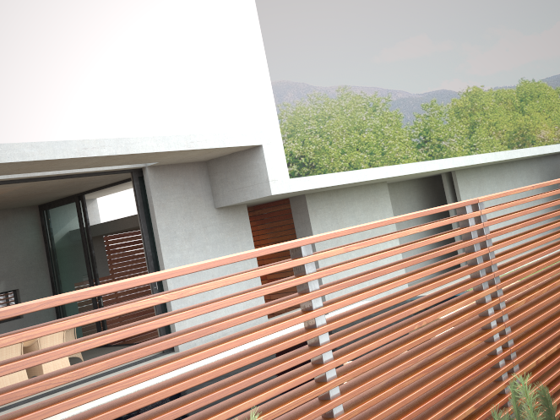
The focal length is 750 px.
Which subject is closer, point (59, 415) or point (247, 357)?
point (247, 357)

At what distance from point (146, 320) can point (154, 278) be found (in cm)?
17

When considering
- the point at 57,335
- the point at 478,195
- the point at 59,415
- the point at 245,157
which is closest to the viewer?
the point at 59,415

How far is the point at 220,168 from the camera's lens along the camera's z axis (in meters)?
14.1

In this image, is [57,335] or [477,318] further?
[57,335]

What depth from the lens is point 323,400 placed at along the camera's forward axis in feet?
12.0

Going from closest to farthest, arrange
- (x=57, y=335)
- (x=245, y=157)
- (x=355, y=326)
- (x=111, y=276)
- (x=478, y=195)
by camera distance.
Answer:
(x=355, y=326) → (x=57, y=335) → (x=245, y=157) → (x=111, y=276) → (x=478, y=195)

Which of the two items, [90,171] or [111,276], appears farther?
[111,276]

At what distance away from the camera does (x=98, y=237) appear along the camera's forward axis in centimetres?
1808

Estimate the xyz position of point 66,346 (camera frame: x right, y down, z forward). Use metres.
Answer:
(-0.73, 0.46, 2.64)

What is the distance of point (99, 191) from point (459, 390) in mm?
12965

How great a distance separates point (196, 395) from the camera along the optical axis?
308 cm

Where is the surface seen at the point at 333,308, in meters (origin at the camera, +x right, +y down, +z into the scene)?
(0.26, 0.48, 3.69)

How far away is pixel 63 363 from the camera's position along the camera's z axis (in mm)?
12447

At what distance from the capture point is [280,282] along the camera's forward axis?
11.4 ft

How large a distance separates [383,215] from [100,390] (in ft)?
53.0

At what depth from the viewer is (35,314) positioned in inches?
656

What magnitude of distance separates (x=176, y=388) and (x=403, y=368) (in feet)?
5.09

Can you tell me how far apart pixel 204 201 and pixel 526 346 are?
9.46 metres

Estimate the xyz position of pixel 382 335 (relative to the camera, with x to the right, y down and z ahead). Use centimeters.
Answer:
(55, 67, 406)

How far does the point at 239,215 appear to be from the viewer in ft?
48.6

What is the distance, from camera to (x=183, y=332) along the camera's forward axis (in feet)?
10.1

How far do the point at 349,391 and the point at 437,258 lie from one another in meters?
19.8
